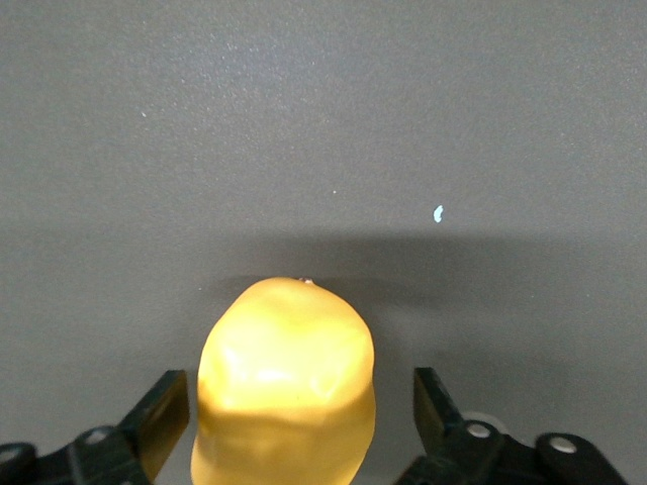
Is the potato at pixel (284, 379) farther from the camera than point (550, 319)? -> No.
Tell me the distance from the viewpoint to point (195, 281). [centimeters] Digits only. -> 17
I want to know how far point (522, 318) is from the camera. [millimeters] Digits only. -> 169
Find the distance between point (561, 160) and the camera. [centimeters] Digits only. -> 16
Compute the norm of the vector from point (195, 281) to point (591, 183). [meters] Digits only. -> 0.17
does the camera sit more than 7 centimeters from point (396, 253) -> Yes.
